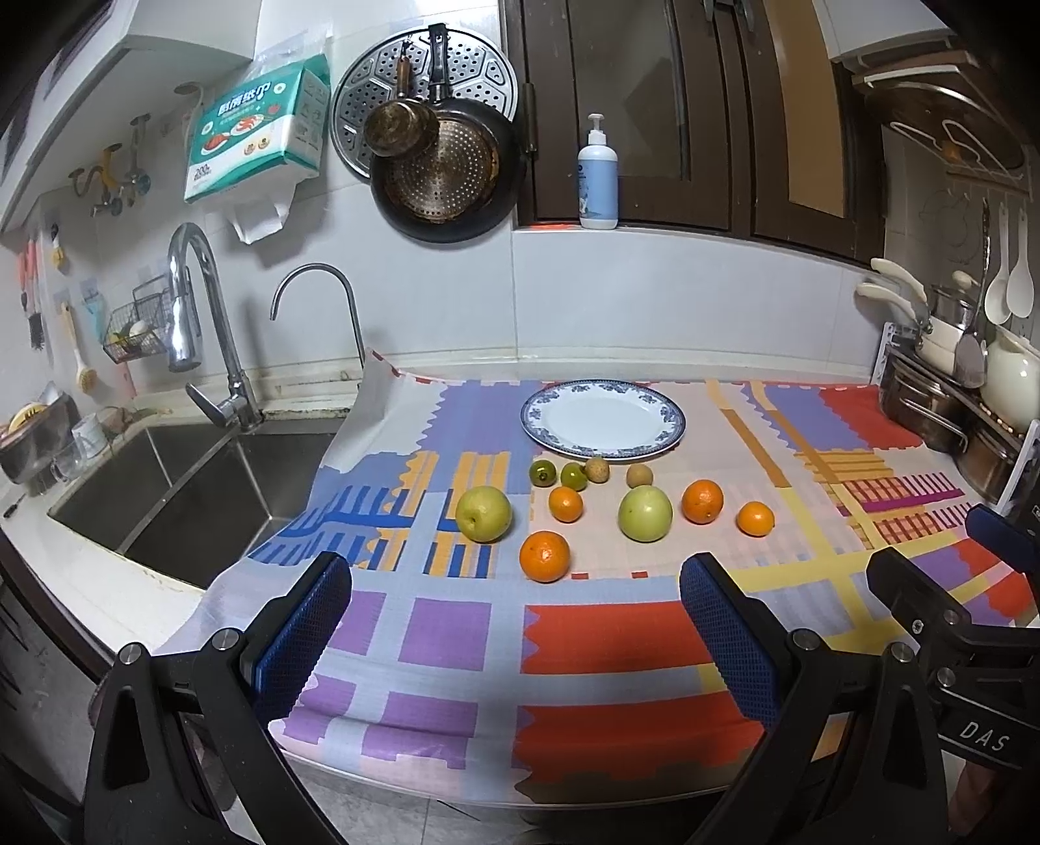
measured distance the orange at pixel column 543, row 552 to the plate at pixel column 590, row 418 (centimetres)	27.5
object width the orange at pixel column 543, row 552 (centimetres)	3.9
far object the faucet at pixel column 240, row 406 vs the orange at pixel column 543, row 552	faucet
